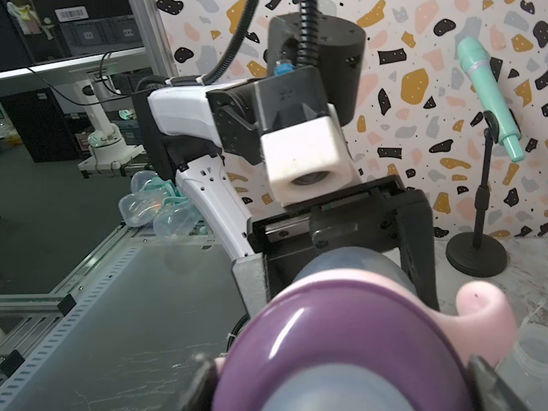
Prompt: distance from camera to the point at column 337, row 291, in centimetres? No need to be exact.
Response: 8 centimetres.

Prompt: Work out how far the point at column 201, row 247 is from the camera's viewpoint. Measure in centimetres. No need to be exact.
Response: 84 centimetres.

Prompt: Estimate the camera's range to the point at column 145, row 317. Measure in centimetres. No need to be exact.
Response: 70 centimetres.

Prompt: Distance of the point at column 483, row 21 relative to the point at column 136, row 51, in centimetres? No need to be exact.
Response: 72 centimetres.

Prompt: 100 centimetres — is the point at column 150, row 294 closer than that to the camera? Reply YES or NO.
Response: YES.

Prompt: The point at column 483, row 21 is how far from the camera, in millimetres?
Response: 517 millimetres.

